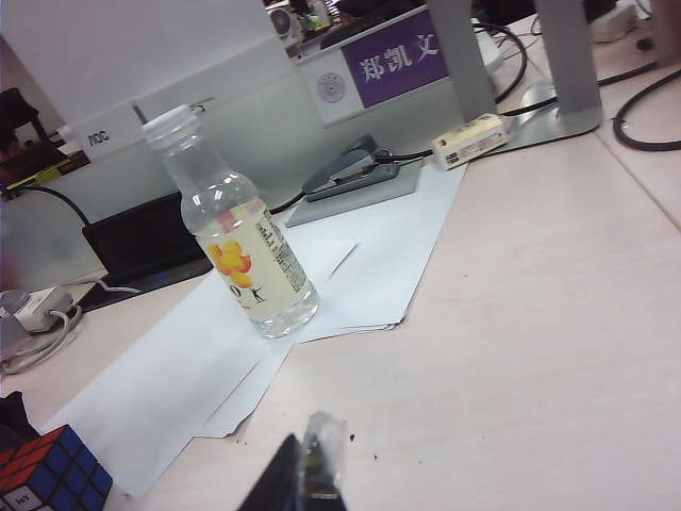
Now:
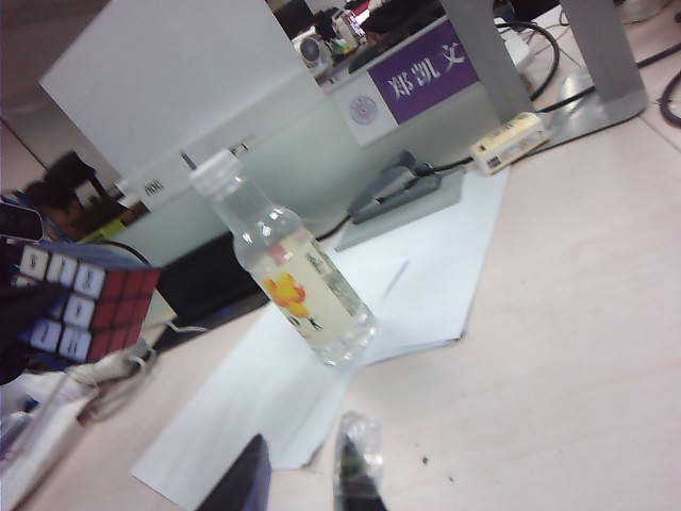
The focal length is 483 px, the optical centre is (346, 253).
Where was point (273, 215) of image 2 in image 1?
[227, 179]
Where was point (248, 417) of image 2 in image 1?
[175, 384]
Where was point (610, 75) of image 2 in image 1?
[572, 88]
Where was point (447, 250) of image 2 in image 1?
[397, 238]
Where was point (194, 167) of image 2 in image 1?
[145, 121]
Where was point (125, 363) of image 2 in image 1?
[46, 317]
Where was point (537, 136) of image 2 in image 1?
[496, 139]
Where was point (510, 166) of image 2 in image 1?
[467, 164]
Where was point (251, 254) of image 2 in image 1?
[198, 217]
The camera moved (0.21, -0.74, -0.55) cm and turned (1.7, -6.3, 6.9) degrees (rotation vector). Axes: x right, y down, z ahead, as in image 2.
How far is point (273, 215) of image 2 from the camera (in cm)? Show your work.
In image 1: (227, 179)
Lens distortion: small
Corrected for the turn = (227, 179) rotated by (-1.7, 6.3, -6.9) degrees = (275, 206)
Parallax in y = 206 - 215 = -9 px, too small to triangulate
Depth ≈ 39.1 cm
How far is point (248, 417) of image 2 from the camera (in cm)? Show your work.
In image 1: (175, 384)
Lens distortion: small
Corrected for the turn = (175, 384) rotated by (-1.7, 6.3, -6.9) degrees = (249, 411)
Parallax in y = 411 - 417 = -6 px, too small to triangulate
Depth ≈ 45.0 cm
